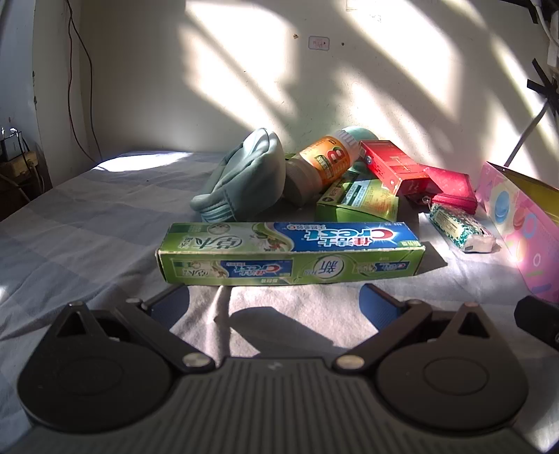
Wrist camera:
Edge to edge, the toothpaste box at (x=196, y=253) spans 5 centimeters.
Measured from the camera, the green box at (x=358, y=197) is 26 centimeters away.
